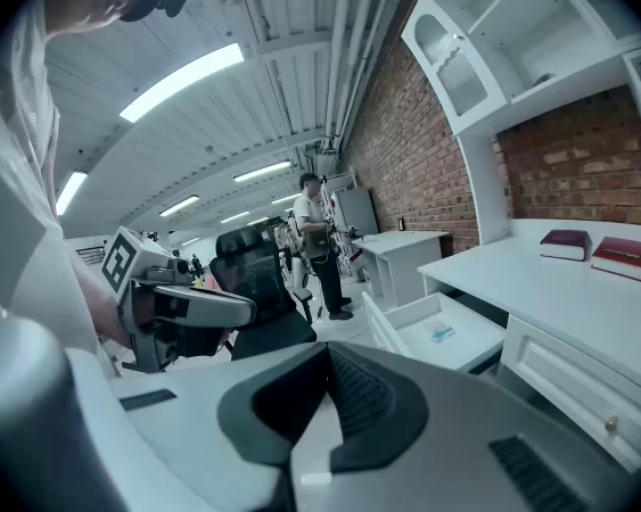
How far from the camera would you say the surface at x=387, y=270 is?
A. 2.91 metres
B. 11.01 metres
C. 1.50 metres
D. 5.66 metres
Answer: C. 1.50 metres
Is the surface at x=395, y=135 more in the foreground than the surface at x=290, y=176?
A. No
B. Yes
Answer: B. Yes
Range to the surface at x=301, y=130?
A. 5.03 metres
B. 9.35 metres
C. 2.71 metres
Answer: C. 2.71 metres
